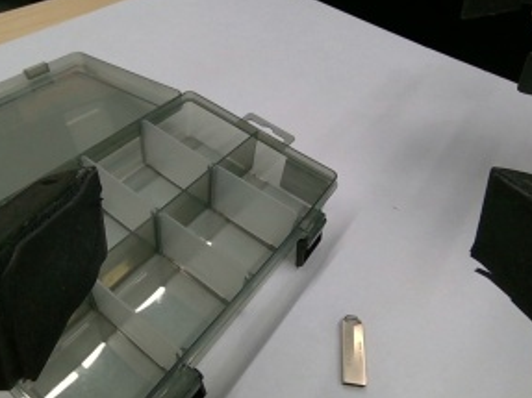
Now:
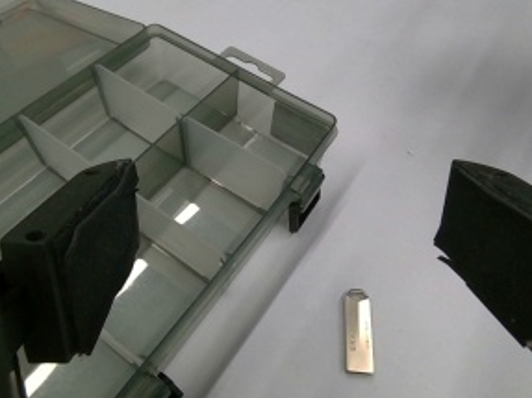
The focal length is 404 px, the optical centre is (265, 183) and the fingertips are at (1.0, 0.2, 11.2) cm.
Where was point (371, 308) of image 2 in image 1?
[364, 332]
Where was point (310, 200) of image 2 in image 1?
[314, 239]
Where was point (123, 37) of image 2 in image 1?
[161, 100]
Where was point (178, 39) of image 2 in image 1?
[208, 104]
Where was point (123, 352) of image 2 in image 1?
[153, 356]
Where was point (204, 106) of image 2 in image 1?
[229, 158]
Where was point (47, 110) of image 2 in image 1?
[101, 152]
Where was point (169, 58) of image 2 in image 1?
[198, 119]
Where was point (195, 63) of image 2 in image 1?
[220, 124]
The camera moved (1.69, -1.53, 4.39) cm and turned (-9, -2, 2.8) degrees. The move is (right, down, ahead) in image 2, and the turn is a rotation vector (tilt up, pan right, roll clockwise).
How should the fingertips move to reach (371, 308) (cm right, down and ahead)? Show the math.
Match in image 1: (364, 332)
Lens distortion: small
With the camera's turn undone = (364, 332) rotated by (9, 2, -2.8) degrees = (380, 259)
Parallax in y = 259 - 308 = -49 px
Pixels from centre = 259 - 183 = 76 px
Depth = (focal length · move down - pixels from centre · move ahead) / parallax = (404 · (-1.53) - 76 · 4.39) / (-49) = (-618.12 - 333.64) / (-49) = -951.76 / (-49) = 19.4 cm
Right of the camera = (x - centre x) · depth / focal length = (371 - 265) · 19.4 / 404 = 5.1 cm
Down from the camera = (y - centre y) · depth / focal length = (308 - 183) · 19.4 / 404 = 6.0 cm
From the fingertips = (right, down, depth) - fingertips = (5.1, 6.0, 19.4) - (1.0, 0.2, 11.2) = (4.1, 5.8, 8.2) cm
Would the fingertips close on that exact spot? no
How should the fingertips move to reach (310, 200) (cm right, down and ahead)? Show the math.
Match in image 1: (314, 239)
Lens distortion: small
With the camera's turn undone = (314, 239) rotated by (9, 2, -2.8) degrees = (329, 173)
Parallax in y = 173 - 200 = -27 px
Pixels from centre = 173 - 183 = -10 px
Depth = (focal length · move down - pixels from centre · move ahead) / parallax = (404 · (-1.53) - (-10) · 4.39) / (-27) = (-618.12 - (-43.9)) / (-27) = -574.22 / (-27) = 21.3 cm
Right of the camera = (x - centre x) · depth / focal length = (310 - 265) · 21.3 / 404 = 2.4 cm
Down from the camera = (y - centre y) · depth / focal length = (200 - 183) · 21.3 / 404 = 0.9 cm
From the fingertips = (right, down, depth) - fingertips = (2.4, 0.9, 21.3) - (1.0, 0.2, 11.2) = (1.4, 0.7, 10.1) cm
Would the fingertips close on that exact spot? no
